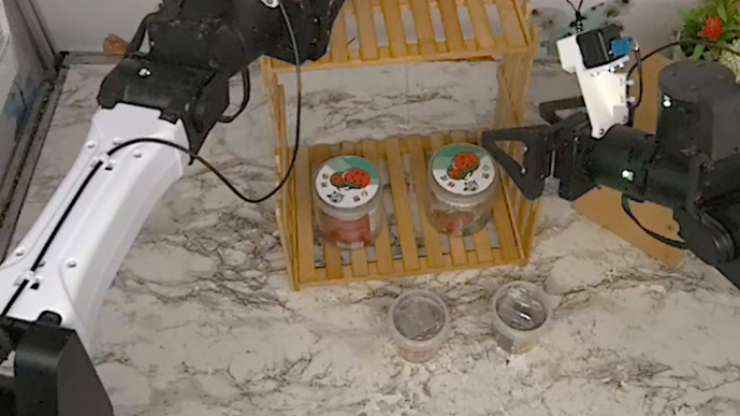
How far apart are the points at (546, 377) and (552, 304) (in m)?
0.093
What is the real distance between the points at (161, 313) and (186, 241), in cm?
10.1
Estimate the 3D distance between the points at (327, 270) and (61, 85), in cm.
53.4
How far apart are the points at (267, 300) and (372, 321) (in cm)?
12.9
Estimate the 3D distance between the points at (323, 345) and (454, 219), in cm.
21.6
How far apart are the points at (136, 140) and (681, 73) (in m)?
0.415
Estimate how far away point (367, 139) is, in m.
1.138
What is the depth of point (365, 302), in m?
0.975
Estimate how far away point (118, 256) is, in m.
0.536
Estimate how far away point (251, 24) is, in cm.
70.5
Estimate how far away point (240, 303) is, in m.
0.977
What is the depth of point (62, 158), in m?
1.120
